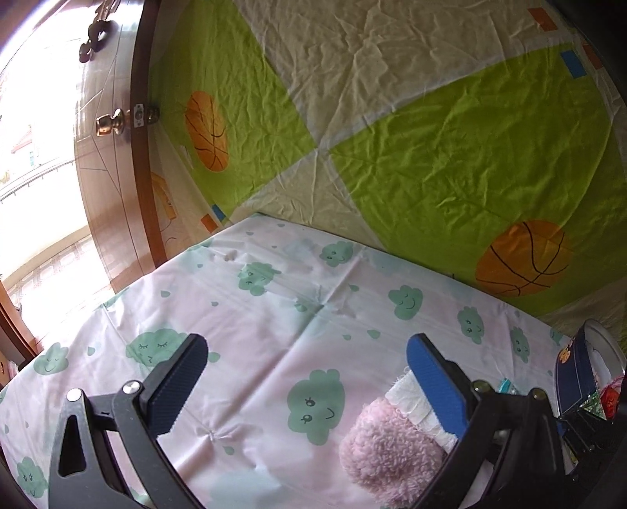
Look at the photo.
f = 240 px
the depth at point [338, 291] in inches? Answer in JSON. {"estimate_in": 11.0}
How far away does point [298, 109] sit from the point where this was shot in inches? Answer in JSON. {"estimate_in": 10.4}
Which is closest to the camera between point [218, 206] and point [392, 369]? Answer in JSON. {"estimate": "point [392, 369]"}
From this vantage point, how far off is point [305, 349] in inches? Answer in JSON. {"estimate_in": 8.2}
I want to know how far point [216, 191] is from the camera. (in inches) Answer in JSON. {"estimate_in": 18.1}
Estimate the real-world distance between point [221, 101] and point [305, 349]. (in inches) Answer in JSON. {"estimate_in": 15.3}
